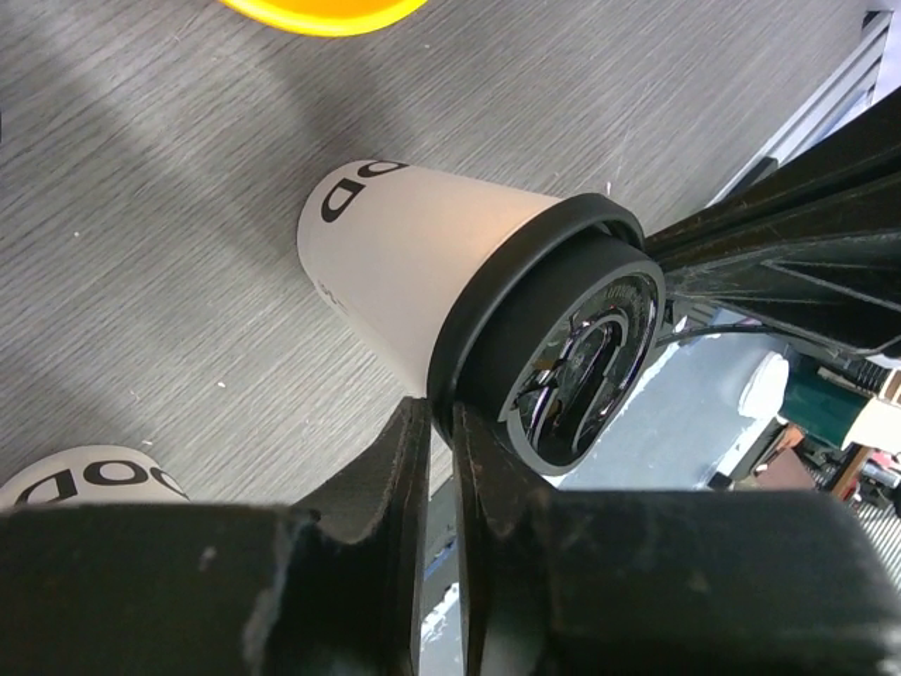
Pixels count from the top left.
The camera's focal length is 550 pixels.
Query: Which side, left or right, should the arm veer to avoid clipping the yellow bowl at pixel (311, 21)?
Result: right
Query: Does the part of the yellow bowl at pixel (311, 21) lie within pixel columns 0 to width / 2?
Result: yes
